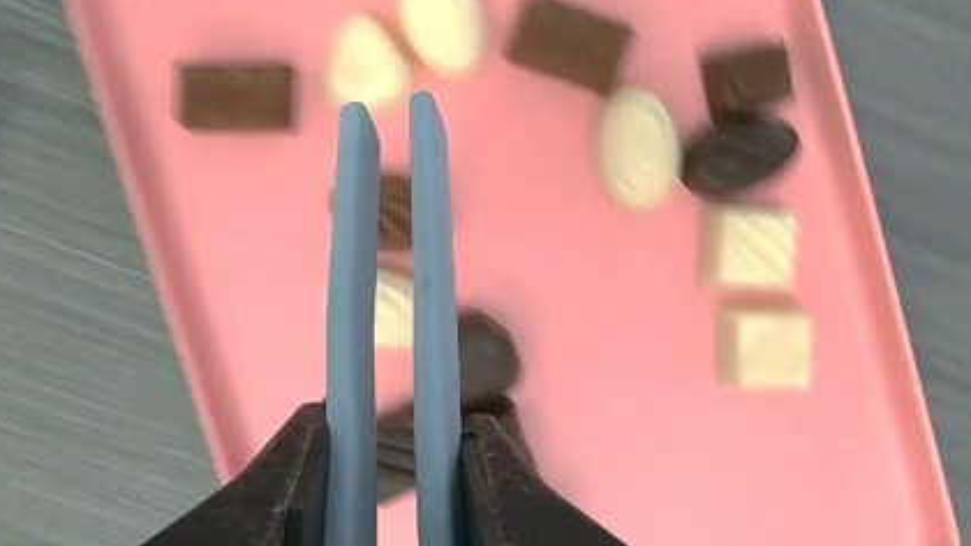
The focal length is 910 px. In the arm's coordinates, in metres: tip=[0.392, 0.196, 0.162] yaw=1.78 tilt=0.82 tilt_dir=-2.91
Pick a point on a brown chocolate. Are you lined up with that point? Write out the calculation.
Brown chocolate: at (560, 40)
Going straight down, the gripper lands at: (400, 432)
Error right in the image ≈ 0.043 m
Error up in the image ≈ 0.097 m
Image right, in the arm's axes = (cos(yaw), sin(yaw)) = (cos(1.78), sin(1.78)) = (-0.208, 0.978)
Image up, in the arm's axes = (-sin(yaw), cos(yaw)) = (-0.978, -0.208)
Move = error right × image right + error up × image up = 0.043 × (-0.208, 0.978) + 0.097 × (-0.978, -0.208) = (-0.104, 0.022) m
New position = tip + move = (0.392, 0.196) + (-0.104, 0.022) = (0.288, 0.218) m
Distance to move = √((-0.104)² + 0.022²) = 0.106 m
Lined up (within 0.02 m)? 0.106 ≥ 0.02, so no
